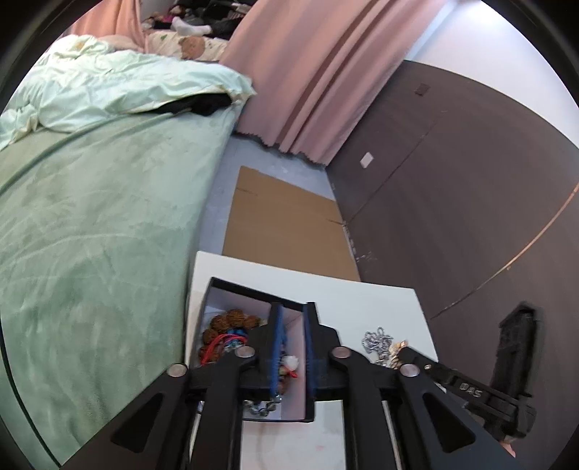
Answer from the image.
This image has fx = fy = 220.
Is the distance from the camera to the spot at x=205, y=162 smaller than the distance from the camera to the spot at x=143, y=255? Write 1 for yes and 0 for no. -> 0
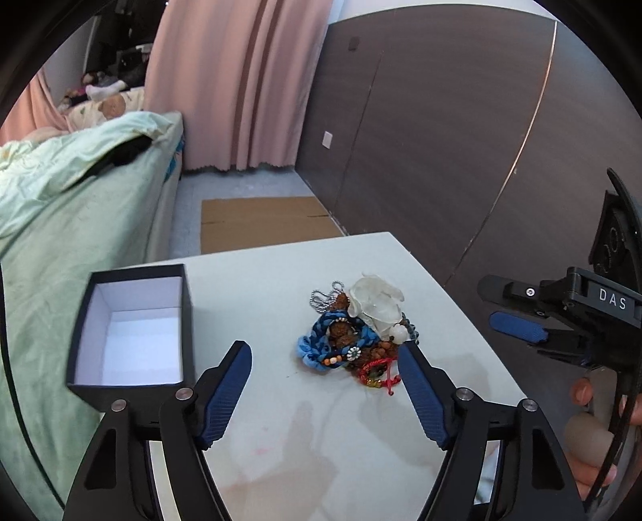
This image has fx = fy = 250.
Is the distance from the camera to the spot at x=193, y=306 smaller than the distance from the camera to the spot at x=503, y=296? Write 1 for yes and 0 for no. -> 0
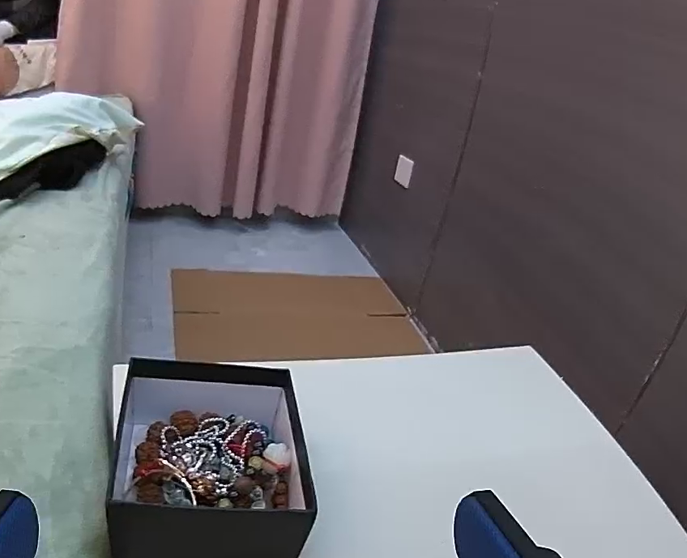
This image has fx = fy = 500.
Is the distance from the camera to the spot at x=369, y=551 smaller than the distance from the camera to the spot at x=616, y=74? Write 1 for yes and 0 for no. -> 1
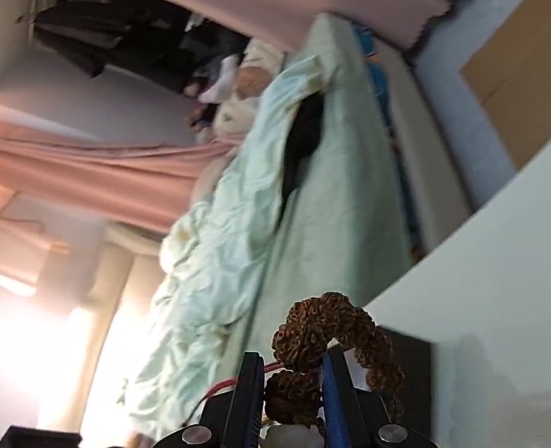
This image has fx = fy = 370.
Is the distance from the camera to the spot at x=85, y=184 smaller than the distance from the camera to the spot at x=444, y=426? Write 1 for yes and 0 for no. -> 0
